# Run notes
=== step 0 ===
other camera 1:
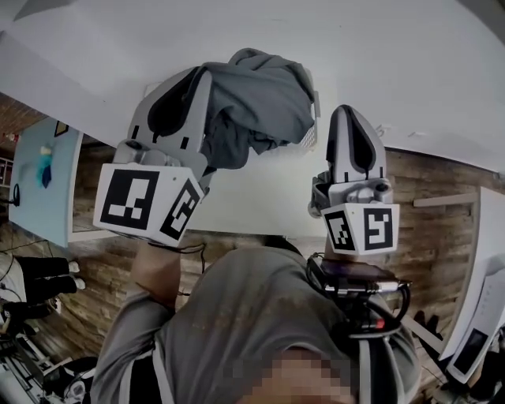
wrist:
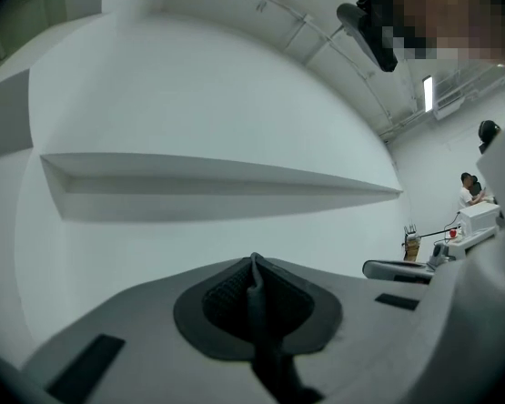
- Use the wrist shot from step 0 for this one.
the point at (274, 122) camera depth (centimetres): 49.4
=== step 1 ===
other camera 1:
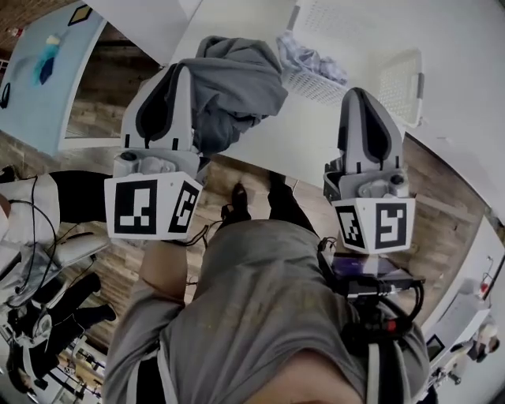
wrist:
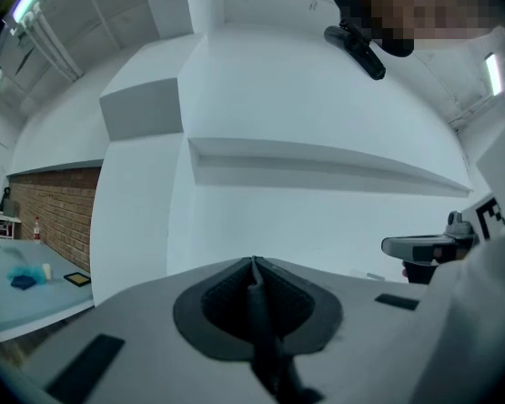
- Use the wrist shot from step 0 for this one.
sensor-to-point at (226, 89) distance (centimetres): 42.6
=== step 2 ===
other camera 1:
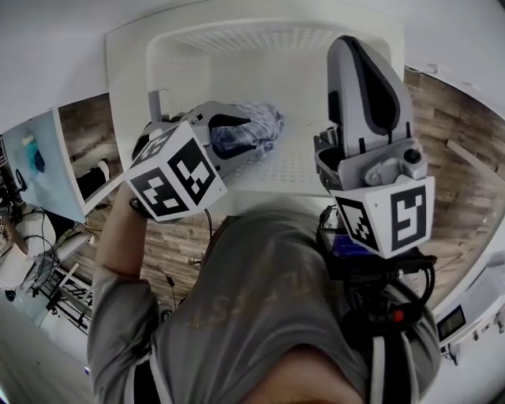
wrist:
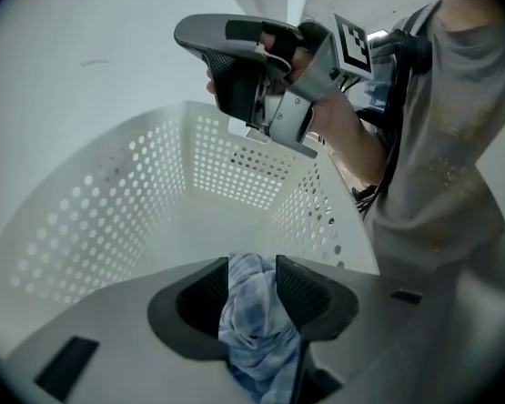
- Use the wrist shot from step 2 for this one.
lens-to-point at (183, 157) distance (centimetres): 24.7
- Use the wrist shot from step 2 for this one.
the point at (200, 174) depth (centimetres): 28.4
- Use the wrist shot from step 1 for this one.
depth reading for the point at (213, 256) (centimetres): 56.3
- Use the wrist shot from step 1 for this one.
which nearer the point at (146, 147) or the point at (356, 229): point at (146, 147)
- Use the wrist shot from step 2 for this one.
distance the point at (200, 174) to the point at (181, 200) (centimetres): 8.0
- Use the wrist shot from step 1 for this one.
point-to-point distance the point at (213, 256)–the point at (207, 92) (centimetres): 75.5
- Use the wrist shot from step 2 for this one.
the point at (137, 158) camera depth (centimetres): 14.2
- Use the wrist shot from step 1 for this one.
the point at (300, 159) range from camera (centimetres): 63.4
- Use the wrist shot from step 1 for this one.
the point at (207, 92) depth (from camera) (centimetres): 51.0
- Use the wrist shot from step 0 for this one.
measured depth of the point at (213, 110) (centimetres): 37.5
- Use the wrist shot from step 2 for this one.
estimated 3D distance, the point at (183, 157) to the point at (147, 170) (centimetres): 9.2
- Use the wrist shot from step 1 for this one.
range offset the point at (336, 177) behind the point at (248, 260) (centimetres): 54.8
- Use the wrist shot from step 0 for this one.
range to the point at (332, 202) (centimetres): 81.1
